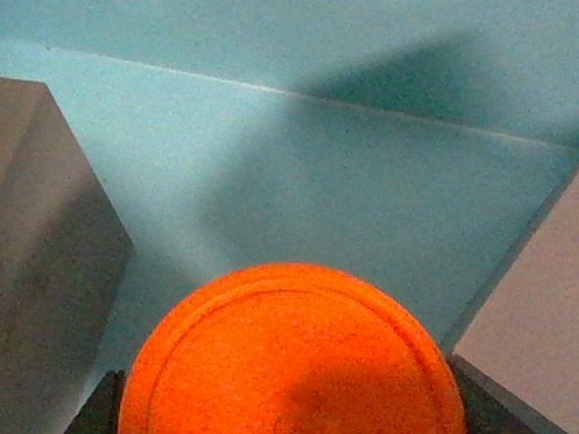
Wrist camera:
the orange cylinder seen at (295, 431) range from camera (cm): 8.6
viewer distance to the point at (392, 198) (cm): 22.4
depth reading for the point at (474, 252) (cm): 21.5
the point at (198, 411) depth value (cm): 8.5
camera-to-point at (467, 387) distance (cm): 9.3
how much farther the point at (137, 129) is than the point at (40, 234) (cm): 9.1
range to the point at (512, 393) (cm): 11.2
